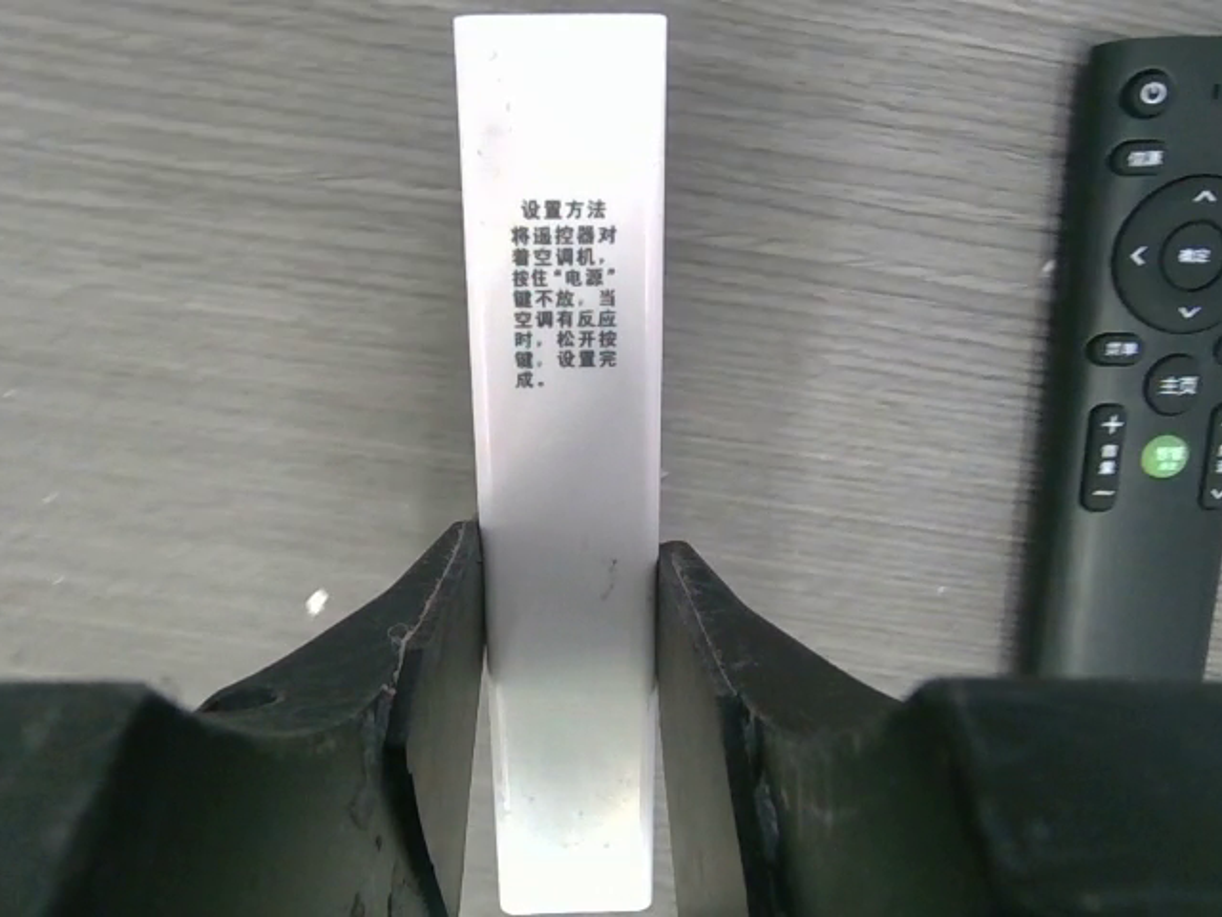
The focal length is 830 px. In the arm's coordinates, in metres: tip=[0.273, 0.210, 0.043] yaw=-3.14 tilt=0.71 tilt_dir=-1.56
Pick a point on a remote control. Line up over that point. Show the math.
Remote control: pixel (1182, 109)
Going straight down, the gripper lands at: (572, 554)
Error right in the image: about 0.116 m
Error up in the image: about 0.082 m
Image right, in the arm's axes = (cos(yaw), sin(yaw)) = (cos(-3.14), sin(-3.14)) = (-1.000, -0.002)
Image up, in the arm's axes = (-sin(yaw), cos(yaw)) = (0.002, -1.000)
Move = error right * image right + error up * image up = 0.116 * (-1.000, -0.002) + 0.082 * (0.002, -1.000) = (-0.116, -0.082) m
Target = tip + move = (0.273, 0.210) + (-0.116, -0.082) = (0.157, 0.128) m
Length of the move = sqrt((-0.116)^2 + (-0.082)^2) = 0.142 m
Lined up before moving (within 0.02 m)? 0.142 >= 0.02, so no
